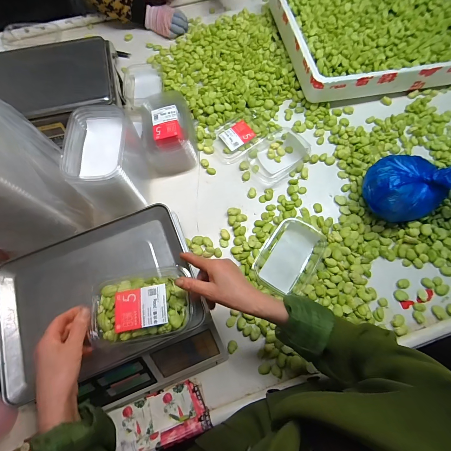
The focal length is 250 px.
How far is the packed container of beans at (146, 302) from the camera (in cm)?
41.2
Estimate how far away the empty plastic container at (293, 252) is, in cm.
54.7
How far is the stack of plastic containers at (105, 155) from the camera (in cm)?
54.0
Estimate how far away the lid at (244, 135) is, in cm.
67.7
